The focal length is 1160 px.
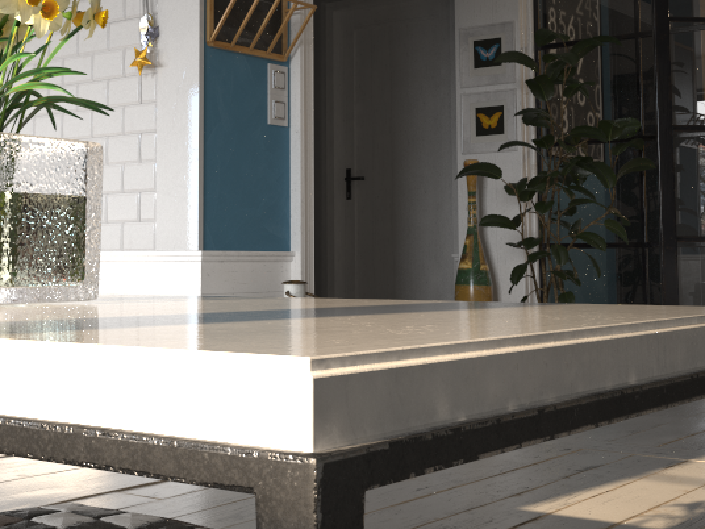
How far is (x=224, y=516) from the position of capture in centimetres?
260

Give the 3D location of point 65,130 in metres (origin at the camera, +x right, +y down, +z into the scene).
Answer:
(-1.24, -0.57, 4.93)

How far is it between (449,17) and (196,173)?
331cm

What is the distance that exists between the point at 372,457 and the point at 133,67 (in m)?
4.33

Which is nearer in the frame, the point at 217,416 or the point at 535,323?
the point at 217,416

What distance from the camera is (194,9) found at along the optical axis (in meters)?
4.50

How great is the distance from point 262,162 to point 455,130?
265 centimetres

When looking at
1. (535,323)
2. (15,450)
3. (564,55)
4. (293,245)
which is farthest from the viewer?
(564,55)

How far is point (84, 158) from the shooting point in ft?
4.05

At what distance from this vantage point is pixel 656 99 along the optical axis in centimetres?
585

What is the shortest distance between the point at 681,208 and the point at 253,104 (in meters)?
2.36

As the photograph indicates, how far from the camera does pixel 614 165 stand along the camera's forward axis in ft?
20.1

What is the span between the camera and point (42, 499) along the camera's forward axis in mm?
2748

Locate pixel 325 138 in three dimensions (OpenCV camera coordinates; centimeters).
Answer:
(-18, -84, 779)

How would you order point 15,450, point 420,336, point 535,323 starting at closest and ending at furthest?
1. point 15,450
2. point 420,336
3. point 535,323

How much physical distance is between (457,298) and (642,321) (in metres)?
5.70

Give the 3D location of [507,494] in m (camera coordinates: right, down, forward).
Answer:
(0.37, 0.54, 2.86)

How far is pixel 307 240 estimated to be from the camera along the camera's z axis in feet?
16.4

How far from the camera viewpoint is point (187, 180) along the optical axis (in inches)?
178

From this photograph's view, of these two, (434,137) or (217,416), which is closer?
(217,416)

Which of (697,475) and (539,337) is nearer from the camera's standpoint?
(539,337)

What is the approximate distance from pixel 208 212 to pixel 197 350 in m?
3.99

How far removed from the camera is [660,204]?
5.85 meters
